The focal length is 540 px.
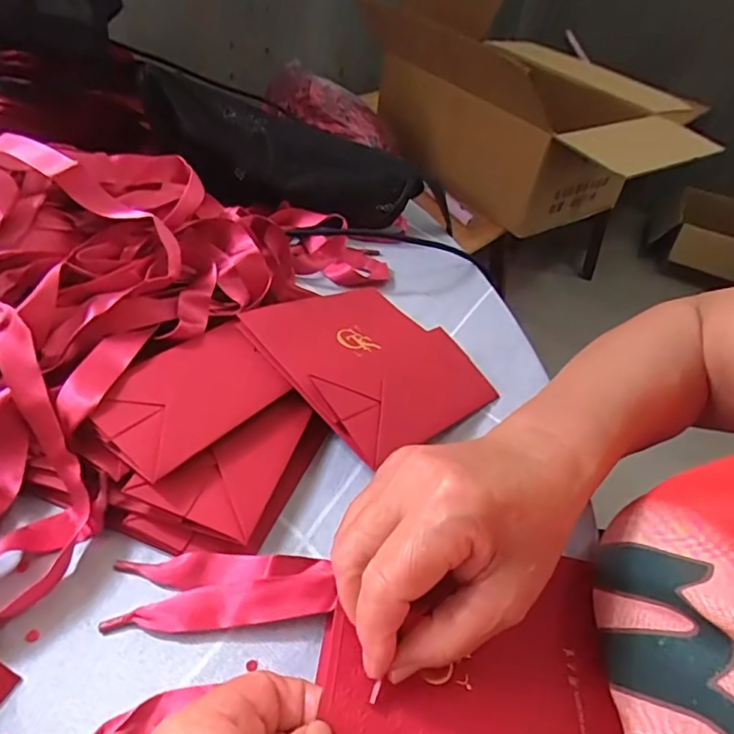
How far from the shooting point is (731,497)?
0.240 metres

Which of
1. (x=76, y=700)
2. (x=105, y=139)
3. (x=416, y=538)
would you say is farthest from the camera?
(x=105, y=139)

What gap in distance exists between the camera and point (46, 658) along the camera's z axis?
246 millimetres

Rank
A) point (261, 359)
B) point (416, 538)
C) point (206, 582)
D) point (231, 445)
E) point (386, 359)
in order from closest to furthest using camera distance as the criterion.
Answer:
point (416, 538) < point (206, 582) < point (231, 445) < point (261, 359) < point (386, 359)

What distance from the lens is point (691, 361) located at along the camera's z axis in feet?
1.054

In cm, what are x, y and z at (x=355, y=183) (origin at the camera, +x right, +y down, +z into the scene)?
(-1.2, -18.9, 56.1)

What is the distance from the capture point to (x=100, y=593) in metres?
0.270

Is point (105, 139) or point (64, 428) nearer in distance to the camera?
point (64, 428)

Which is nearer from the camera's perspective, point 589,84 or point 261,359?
point 261,359

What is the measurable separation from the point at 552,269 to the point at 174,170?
6.828ft

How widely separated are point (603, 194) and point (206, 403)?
137.7 cm

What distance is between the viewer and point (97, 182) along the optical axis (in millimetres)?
358

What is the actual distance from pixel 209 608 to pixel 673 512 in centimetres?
22.5

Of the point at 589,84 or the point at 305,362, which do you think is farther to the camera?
the point at 589,84

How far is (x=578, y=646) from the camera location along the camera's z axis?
0.264 m

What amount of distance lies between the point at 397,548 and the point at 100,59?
0.570 meters

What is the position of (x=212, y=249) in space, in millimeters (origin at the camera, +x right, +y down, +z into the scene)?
(-110, -83, 386)

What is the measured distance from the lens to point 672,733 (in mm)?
207

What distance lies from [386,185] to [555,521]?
416 millimetres

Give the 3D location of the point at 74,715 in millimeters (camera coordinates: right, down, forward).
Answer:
(-124, 148, 231)

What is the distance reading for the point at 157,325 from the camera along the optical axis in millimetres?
348

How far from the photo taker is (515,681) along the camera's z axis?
0.249 metres

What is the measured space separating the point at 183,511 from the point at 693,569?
0.779 ft
